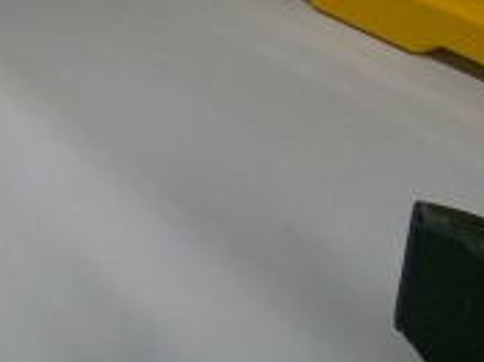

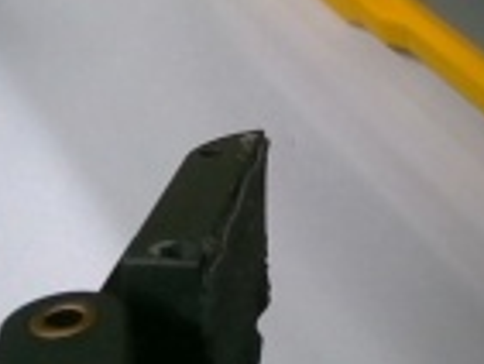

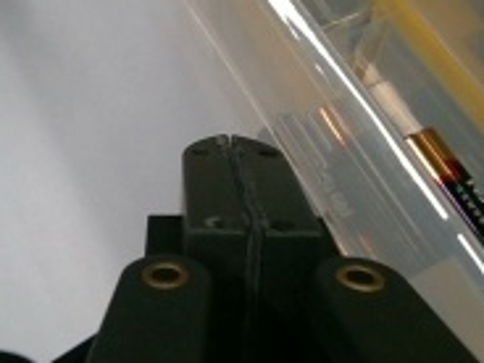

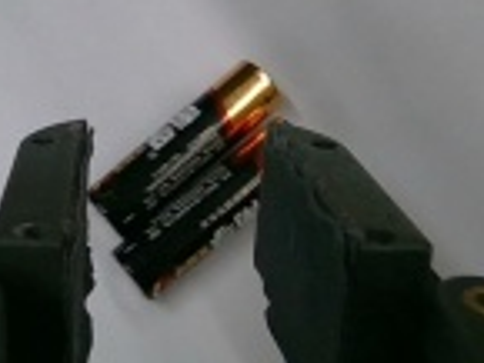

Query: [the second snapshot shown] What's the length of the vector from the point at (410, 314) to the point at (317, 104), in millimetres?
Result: 89 mm
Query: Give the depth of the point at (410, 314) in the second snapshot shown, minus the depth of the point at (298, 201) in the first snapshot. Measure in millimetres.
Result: 34 mm
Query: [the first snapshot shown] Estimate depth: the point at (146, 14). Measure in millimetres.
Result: 262 mm
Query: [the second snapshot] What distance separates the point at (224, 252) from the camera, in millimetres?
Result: 79 mm
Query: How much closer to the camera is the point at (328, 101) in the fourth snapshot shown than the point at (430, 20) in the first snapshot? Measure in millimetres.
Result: 53 mm
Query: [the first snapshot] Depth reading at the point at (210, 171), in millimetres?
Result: 203 mm
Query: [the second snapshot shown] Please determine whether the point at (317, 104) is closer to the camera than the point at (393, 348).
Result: Nope
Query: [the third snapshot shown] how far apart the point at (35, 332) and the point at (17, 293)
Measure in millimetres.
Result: 21 mm
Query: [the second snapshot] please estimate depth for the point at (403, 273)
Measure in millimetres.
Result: 237 mm
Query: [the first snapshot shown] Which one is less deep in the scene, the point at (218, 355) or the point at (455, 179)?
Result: The point at (218, 355)
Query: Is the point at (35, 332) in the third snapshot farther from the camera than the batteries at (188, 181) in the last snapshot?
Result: Yep
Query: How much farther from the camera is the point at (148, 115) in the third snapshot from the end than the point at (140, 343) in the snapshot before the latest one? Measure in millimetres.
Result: 238 mm
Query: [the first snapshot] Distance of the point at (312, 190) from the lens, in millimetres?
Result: 200 mm
